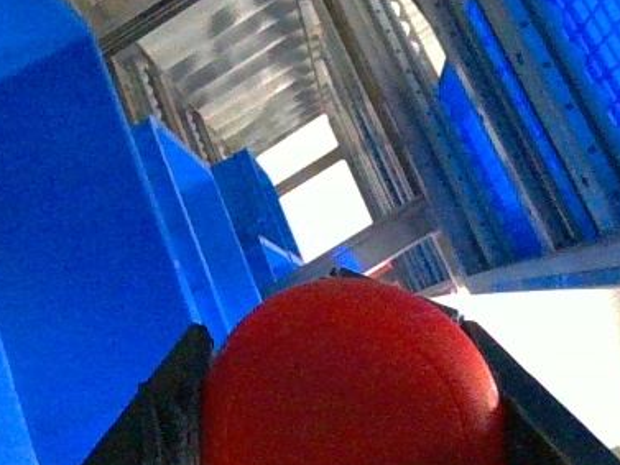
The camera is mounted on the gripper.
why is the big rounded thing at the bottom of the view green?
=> it isn't green, the big rounded thing at the bottom is red.
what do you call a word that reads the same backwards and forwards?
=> a palindrome
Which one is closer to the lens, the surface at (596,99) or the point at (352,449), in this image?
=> point at (352,449)
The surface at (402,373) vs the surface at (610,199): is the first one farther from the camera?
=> No
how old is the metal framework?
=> can't tell from the photo
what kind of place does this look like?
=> an industrial space with metal framework
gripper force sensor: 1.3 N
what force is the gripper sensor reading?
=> 1.3 N
